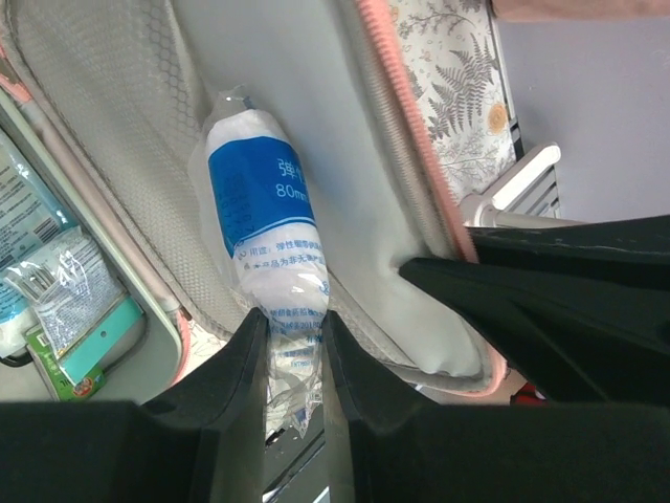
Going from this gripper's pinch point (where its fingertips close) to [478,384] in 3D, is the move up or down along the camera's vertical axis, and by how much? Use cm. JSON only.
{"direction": "down", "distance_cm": 3.9}

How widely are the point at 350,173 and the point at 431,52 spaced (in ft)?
1.431

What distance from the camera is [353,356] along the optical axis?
97 millimetres

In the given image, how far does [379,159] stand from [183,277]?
8.12 inches

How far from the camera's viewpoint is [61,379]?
0.311 metres

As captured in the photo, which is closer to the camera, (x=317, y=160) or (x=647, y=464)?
(x=647, y=464)

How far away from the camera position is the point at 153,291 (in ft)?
0.980

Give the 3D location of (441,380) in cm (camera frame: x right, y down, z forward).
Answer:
(5.1, 6.3, 22.1)

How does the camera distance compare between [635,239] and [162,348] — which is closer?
[635,239]

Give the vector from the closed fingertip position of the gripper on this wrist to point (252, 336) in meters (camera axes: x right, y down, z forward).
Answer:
(-0.008, 0.001, -0.039)

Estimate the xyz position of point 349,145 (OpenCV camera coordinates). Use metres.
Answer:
(0.004, -0.033, 0.140)

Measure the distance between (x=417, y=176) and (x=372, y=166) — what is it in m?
0.015

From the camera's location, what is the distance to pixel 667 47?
0.536 meters

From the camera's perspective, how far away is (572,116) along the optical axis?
2.144ft

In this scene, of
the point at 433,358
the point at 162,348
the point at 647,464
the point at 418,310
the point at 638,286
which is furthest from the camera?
the point at 162,348

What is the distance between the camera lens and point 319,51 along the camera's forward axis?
12.1cm

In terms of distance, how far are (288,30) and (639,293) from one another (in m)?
0.119

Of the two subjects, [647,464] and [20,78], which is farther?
[20,78]

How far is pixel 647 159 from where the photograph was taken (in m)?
0.627

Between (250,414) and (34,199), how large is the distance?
29.7 cm

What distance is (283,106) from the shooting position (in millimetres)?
147

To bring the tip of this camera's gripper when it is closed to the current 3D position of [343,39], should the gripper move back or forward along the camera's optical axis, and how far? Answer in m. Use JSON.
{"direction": "back", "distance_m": 0.036}

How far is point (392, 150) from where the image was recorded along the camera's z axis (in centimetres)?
13.0

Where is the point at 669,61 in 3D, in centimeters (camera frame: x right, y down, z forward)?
(38.3, -21.8, 54.3)

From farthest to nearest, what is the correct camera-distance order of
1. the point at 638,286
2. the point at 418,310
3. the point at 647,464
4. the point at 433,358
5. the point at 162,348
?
the point at 162,348 → the point at 433,358 → the point at 418,310 → the point at 638,286 → the point at 647,464

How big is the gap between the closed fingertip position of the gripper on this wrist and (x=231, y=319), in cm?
18.9

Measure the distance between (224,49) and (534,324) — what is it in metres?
0.136
